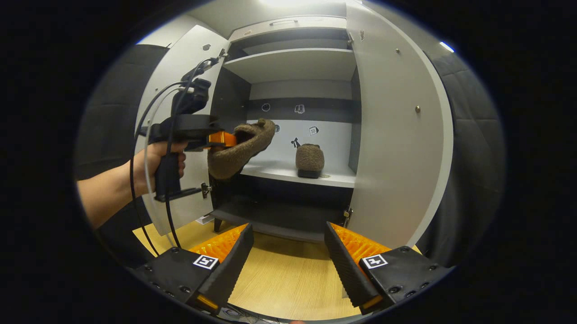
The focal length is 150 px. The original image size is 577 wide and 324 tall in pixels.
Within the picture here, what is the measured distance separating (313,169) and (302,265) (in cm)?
37.0

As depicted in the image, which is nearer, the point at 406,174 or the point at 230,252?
the point at 230,252

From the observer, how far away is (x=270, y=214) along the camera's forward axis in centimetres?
50.4

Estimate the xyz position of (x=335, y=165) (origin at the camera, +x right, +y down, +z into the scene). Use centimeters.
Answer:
(19.7, -0.1, 59.6)

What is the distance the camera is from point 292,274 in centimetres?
32.7

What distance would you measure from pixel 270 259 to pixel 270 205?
0.258 metres

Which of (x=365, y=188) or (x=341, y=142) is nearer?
(x=365, y=188)

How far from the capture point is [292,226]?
17.44 inches

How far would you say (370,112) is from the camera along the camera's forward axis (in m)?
0.255

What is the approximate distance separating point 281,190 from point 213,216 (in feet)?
1.087

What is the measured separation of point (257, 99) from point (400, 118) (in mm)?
641

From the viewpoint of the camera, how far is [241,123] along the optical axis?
62.2 cm

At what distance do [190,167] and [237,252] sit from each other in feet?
1.276

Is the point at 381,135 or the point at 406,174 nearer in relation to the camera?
the point at 406,174

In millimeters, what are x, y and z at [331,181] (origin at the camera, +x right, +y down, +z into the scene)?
(103, 45, 343)

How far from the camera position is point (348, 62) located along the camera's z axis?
13.62 inches

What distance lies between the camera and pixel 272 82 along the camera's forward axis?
589 millimetres

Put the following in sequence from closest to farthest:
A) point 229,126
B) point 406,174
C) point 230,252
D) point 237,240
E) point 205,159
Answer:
1. point 230,252
2. point 237,240
3. point 406,174
4. point 205,159
5. point 229,126

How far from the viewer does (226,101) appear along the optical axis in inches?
18.67

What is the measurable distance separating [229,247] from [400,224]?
188 mm

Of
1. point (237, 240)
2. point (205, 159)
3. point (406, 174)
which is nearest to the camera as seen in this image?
point (237, 240)

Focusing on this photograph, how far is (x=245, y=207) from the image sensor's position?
53.7 cm

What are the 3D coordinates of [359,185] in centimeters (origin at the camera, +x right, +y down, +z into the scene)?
(16.2, 5.2, 30.4)
